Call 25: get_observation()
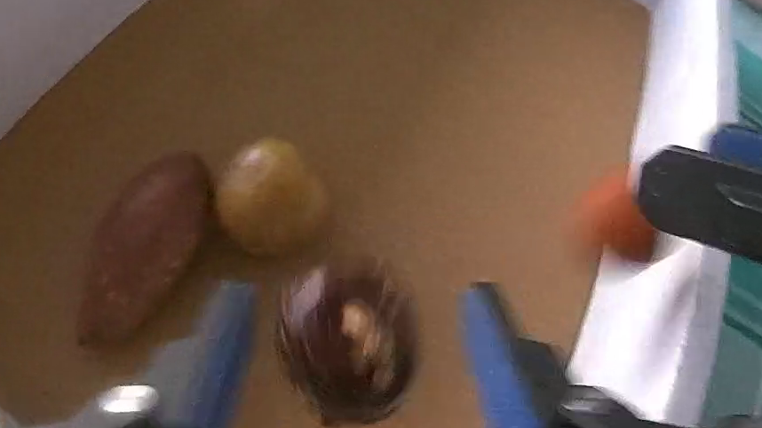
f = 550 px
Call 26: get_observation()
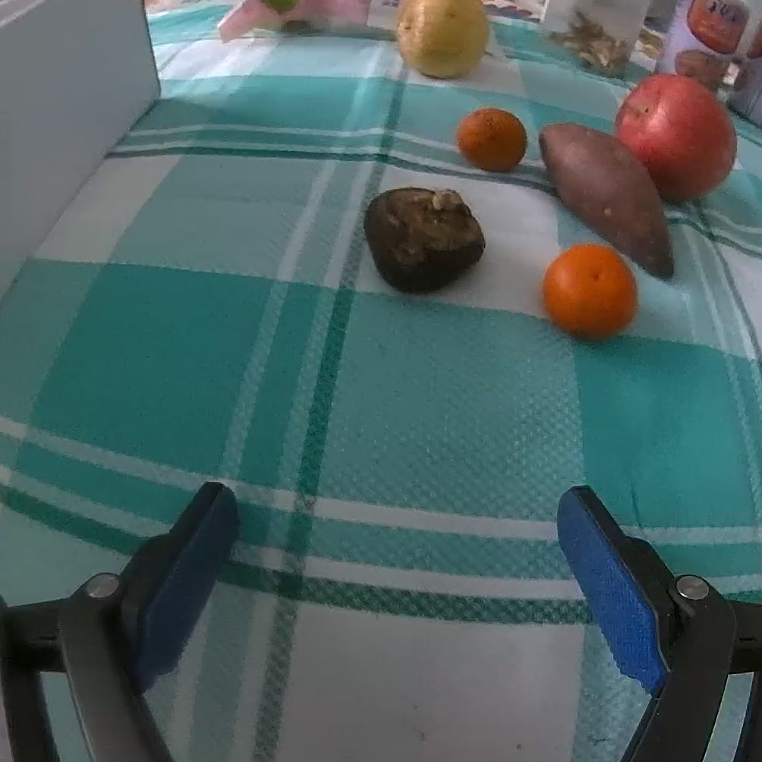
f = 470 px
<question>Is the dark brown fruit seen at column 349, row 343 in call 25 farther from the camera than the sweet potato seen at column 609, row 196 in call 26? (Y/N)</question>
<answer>N</answer>
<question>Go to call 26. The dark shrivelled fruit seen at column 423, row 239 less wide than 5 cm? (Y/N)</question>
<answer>Y</answer>
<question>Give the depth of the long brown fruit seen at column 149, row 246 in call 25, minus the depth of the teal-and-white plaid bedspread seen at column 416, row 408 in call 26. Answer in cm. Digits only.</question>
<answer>6</answer>
